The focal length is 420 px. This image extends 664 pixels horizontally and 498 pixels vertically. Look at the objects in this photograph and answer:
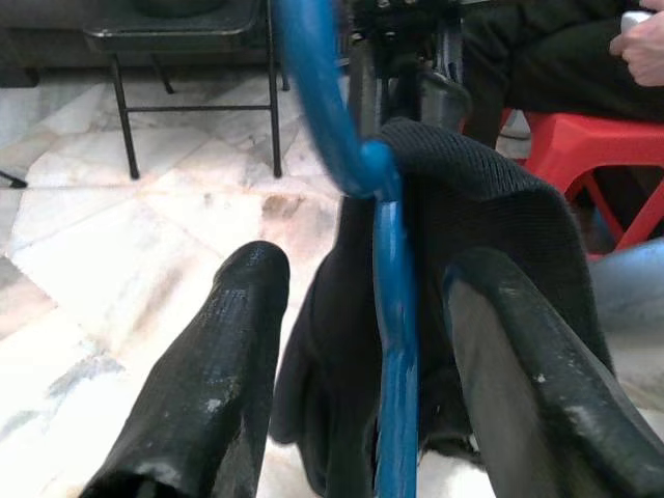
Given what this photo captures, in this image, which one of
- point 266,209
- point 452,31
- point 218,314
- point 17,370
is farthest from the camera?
point 266,209

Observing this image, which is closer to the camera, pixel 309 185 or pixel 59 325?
pixel 59 325

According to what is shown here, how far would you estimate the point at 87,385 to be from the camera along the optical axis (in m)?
0.809

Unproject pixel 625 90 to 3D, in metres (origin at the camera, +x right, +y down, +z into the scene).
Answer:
(0.442, -0.246, 0.618)

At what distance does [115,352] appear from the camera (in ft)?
2.779

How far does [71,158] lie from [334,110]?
1346 mm

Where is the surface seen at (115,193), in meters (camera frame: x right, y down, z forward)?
(-0.569, -0.159, 1.093)

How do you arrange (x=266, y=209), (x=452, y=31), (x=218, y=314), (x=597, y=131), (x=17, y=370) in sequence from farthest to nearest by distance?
(x=266, y=209)
(x=17, y=370)
(x=597, y=131)
(x=452, y=31)
(x=218, y=314)

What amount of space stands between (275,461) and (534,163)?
707 millimetres

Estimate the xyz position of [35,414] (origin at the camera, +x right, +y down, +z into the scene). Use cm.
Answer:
(-55.4, 30.1, 77.8)

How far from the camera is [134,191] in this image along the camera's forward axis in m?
1.099

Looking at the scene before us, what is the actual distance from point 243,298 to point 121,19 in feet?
3.481

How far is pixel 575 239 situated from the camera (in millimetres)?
104

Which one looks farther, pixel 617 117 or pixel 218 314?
pixel 617 117

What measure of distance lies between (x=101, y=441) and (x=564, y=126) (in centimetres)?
97.9

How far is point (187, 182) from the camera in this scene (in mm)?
1120

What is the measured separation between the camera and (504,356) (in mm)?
67

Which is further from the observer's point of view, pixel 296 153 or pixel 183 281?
pixel 296 153

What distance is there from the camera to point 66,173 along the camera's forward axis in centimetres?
113.1

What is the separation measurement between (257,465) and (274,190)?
1.070 metres

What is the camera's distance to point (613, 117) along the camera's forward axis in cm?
65.6

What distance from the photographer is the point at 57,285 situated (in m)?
0.932

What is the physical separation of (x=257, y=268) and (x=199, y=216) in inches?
40.35
